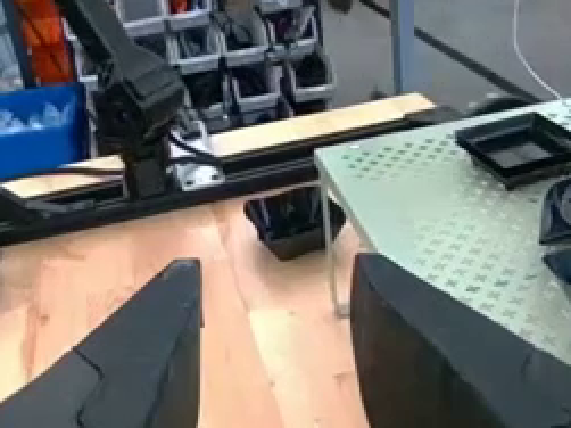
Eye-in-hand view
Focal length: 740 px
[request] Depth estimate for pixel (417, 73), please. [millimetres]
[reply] 3208 mm
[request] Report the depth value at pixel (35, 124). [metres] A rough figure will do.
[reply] 2.38 m
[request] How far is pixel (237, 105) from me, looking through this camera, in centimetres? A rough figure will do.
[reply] 240 cm
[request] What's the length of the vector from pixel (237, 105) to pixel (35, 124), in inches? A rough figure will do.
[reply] 27 in
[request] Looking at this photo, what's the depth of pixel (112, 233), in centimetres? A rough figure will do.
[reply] 79 cm
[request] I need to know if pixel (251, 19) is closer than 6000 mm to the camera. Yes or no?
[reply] yes
